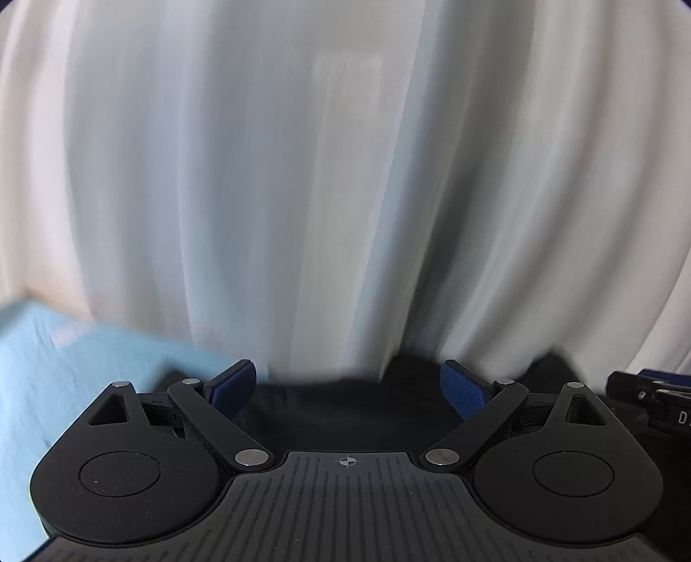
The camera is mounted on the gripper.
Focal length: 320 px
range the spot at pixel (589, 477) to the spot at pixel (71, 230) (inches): 20.0
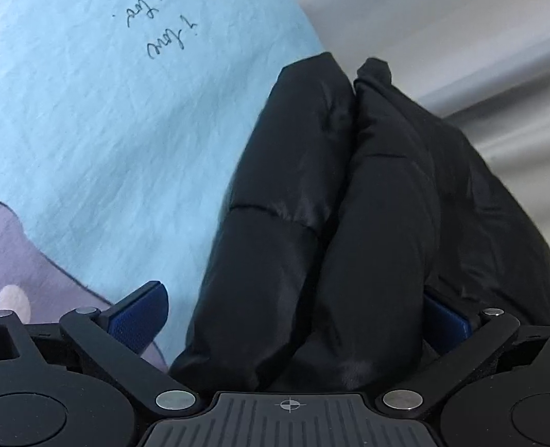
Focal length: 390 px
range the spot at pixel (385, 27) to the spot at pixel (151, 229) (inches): 15.3
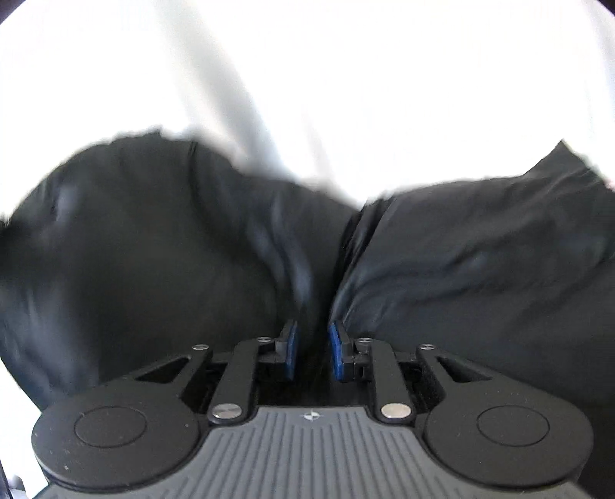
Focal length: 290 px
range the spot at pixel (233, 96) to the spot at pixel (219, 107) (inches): 1.2
